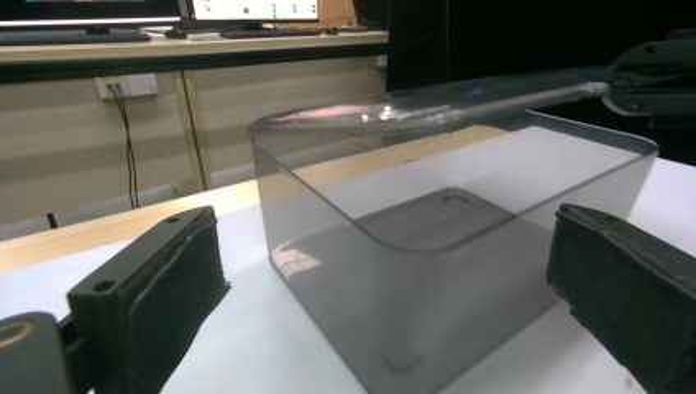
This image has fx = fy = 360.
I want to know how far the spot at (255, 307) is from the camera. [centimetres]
23.4 cm.
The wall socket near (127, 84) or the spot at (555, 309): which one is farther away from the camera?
The wall socket near (127, 84).
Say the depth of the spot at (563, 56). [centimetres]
116.0 cm.
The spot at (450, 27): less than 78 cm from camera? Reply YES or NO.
NO.
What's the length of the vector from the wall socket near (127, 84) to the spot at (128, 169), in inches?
11.7 in.
